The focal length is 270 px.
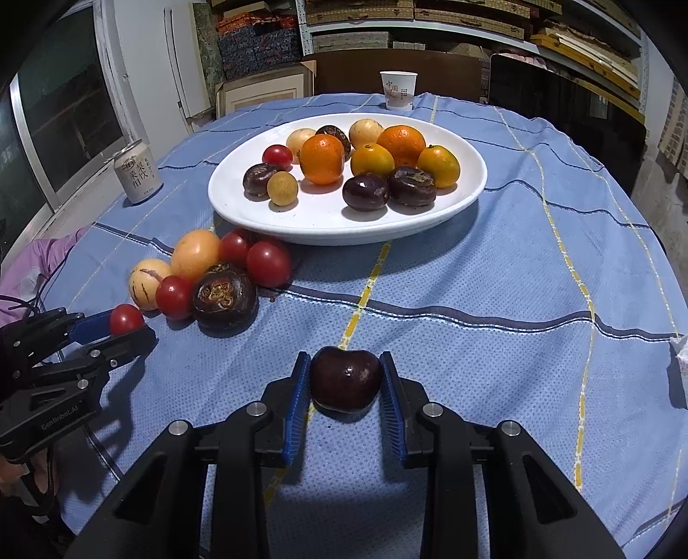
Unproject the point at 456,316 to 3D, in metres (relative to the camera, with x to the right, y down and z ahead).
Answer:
(0.062, 0.013, 0.141)

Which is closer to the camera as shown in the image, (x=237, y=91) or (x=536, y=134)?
(x=536, y=134)

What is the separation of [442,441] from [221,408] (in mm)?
110

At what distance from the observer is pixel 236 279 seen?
14.8 cm

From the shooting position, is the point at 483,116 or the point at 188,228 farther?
the point at 483,116

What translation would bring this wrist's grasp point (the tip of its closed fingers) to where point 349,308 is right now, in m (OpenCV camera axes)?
(0.001, -0.028, 0.024)

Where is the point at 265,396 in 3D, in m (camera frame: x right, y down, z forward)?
(-0.028, 0.037, 0.086)

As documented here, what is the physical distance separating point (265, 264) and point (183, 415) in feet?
0.332

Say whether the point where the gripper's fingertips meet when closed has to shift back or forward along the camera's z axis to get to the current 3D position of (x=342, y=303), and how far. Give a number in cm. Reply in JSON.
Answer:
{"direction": "forward", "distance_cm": 2.7}

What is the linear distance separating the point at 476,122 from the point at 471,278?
42.1cm

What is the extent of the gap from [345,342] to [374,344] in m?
0.015

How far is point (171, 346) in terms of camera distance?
0.474 ft

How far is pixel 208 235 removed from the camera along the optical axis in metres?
0.172

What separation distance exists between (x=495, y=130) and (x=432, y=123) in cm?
12.5

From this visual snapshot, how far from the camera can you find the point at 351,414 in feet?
0.375

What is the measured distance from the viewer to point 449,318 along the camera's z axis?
141mm

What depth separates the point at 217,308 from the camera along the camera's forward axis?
0.137 metres

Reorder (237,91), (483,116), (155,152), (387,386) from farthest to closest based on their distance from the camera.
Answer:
(237,91)
(155,152)
(483,116)
(387,386)

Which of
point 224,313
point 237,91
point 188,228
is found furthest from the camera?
point 237,91

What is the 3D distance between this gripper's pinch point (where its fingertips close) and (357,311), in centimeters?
3.5

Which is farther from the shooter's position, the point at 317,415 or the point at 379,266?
the point at 379,266

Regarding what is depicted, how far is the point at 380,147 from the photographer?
0.628 ft

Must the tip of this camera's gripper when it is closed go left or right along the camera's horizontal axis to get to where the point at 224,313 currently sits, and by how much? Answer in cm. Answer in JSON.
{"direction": "left", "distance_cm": 6.9}

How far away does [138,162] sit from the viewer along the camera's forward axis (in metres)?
0.256

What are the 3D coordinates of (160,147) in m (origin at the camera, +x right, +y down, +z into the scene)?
(-1.010, -0.793, 1.011)

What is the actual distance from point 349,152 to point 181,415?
27.6cm

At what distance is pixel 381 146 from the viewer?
193mm
